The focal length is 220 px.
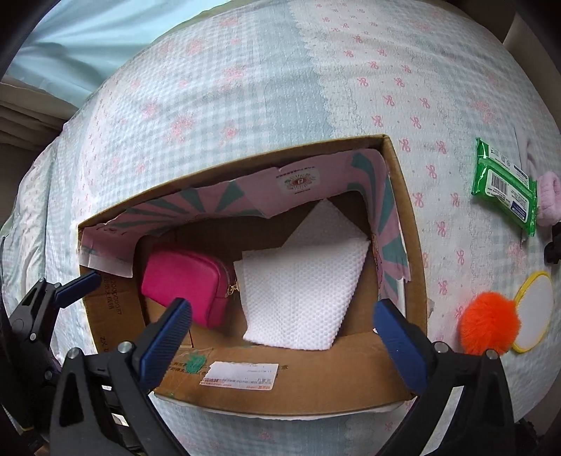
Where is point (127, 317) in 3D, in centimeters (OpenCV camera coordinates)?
(-19.8, 10.1, 21.5)

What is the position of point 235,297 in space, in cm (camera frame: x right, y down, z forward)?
(-4.8, 6.1, 22.0)

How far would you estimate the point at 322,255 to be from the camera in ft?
0.639

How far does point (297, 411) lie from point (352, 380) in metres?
0.044

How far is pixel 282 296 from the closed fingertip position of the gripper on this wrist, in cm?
7.2

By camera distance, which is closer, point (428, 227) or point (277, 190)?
point (277, 190)

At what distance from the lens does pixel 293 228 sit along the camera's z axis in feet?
0.677

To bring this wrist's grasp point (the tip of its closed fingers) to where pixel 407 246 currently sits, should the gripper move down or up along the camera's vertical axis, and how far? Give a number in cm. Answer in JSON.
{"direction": "up", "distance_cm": 3.3}

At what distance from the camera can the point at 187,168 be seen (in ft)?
0.808

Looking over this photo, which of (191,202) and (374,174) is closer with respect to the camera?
(374,174)

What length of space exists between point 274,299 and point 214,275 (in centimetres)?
6.2

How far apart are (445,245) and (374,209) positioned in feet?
0.323

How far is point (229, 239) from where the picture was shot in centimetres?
22.2

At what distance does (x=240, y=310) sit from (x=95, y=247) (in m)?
0.194

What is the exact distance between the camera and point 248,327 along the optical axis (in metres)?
0.214

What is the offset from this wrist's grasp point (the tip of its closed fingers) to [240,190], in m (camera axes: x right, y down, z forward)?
(-0.029, -0.070, 0.016)

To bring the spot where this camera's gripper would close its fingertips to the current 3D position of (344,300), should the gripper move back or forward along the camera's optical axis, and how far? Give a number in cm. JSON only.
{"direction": "forward", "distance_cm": 4.5}

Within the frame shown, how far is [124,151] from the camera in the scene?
287 mm

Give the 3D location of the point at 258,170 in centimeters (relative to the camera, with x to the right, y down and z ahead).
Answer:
(-1.4, -4.2, 12.7)

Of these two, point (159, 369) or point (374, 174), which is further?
point (374, 174)

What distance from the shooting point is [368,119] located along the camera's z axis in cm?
19.4

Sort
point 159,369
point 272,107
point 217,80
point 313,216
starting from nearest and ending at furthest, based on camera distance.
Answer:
point 159,369 → point 313,216 → point 272,107 → point 217,80

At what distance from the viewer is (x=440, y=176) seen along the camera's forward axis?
173 millimetres

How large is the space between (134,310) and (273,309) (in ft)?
0.627

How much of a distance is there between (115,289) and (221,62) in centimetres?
36.2

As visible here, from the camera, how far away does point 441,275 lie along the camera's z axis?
0.172 m

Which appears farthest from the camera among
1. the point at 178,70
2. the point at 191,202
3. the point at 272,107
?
the point at 178,70
